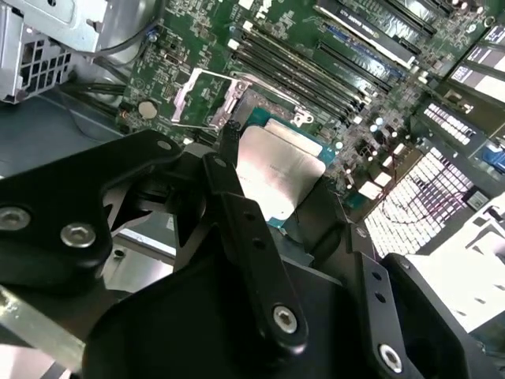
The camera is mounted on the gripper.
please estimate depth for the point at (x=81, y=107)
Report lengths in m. about 0.358 m
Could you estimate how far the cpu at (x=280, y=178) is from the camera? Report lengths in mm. about 149 mm
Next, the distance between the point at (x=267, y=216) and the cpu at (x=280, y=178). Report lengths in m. about 0.022 m
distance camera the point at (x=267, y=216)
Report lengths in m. about 0.159 m
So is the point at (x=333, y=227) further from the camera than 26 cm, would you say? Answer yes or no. no
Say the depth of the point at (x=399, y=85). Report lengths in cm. about 32.5 cm
